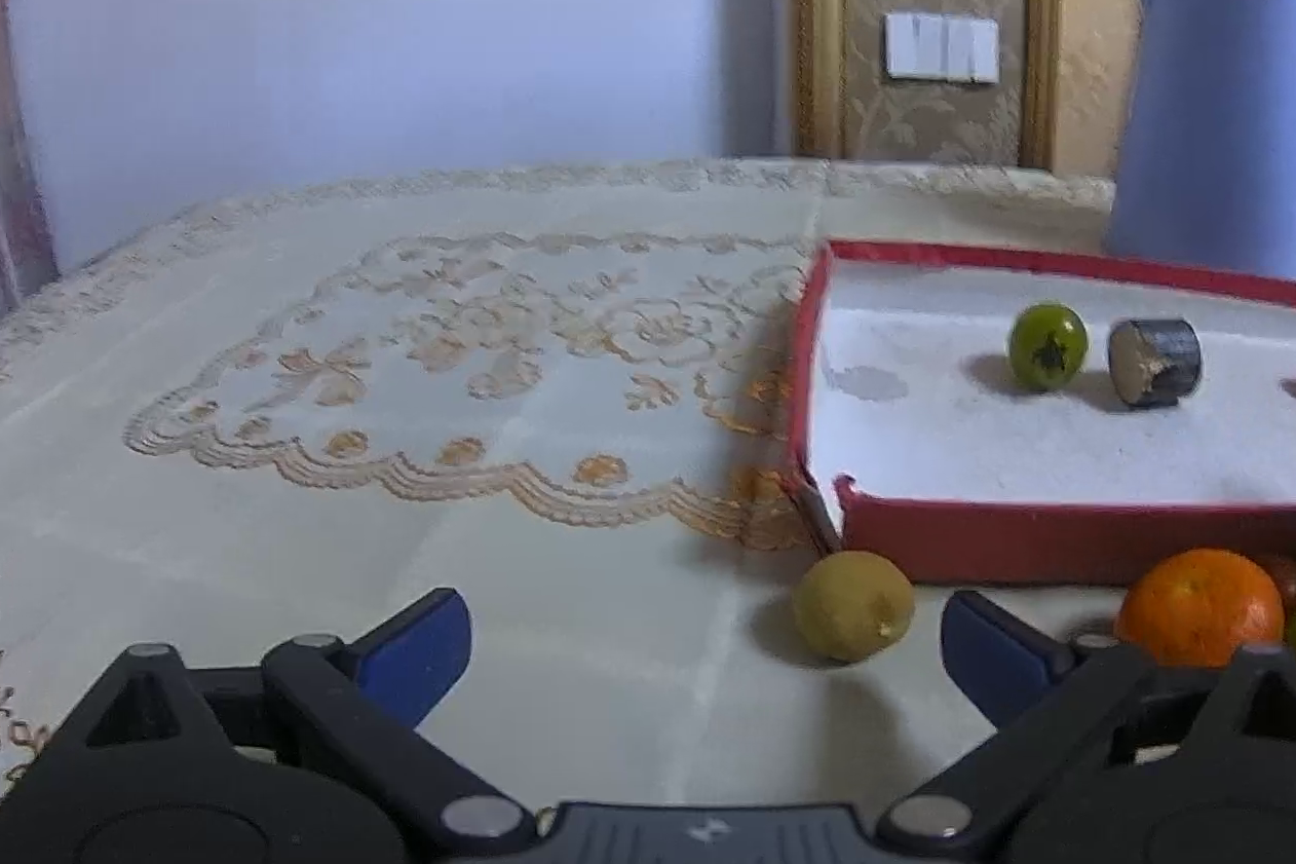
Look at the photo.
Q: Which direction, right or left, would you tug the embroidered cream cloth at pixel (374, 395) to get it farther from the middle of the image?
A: left
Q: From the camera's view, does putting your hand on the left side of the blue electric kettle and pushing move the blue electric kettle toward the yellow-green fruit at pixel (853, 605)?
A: no
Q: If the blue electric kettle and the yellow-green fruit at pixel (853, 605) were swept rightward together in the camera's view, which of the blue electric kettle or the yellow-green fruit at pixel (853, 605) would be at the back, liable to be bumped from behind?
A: the yellow-green fruit
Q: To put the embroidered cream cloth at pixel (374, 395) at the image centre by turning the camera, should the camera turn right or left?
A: left
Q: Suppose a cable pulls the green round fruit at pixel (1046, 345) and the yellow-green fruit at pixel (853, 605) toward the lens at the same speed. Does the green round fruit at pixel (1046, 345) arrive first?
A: no
